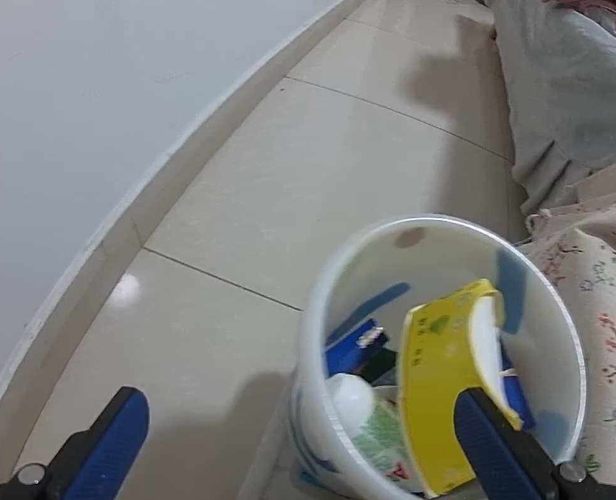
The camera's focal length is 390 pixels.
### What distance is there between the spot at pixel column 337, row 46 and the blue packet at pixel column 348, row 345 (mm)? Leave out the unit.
1052

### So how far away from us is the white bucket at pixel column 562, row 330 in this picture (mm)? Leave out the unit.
215

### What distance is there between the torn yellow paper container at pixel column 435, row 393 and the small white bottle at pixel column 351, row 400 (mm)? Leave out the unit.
48

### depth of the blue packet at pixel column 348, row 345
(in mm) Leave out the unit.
273

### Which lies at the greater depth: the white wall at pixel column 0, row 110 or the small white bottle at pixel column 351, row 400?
white wall

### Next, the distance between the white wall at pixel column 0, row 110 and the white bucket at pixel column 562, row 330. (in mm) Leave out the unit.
472

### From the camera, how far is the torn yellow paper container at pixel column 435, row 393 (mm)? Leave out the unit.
182

